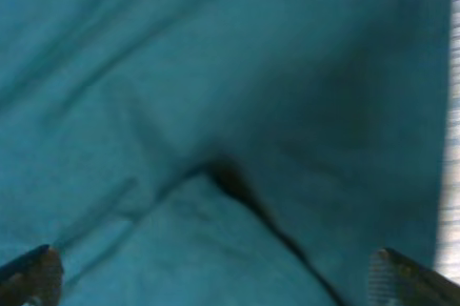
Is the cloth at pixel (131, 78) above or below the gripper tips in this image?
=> In the image, the cloth at pixel (131, 78) is above the gripper tips.
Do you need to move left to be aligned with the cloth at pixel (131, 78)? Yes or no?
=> yes
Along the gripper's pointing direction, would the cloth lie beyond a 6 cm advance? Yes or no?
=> yes
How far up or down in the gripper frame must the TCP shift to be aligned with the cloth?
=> To bring the jaws onto the cloth vertically in the wrist view, the gripper should travel 2.3 cm up.
